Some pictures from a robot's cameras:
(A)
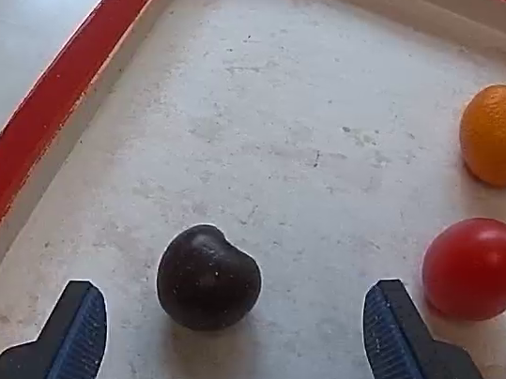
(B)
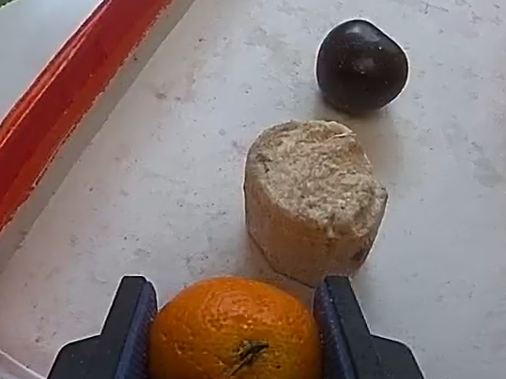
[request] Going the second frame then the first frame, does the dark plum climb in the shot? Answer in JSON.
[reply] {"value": "no"}
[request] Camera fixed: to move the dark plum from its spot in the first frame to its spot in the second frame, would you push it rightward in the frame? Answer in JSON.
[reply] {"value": "yes"}
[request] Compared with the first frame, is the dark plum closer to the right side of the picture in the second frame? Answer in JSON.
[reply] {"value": "yes"}
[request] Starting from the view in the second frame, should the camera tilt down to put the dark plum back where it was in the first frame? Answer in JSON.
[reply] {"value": "no"}
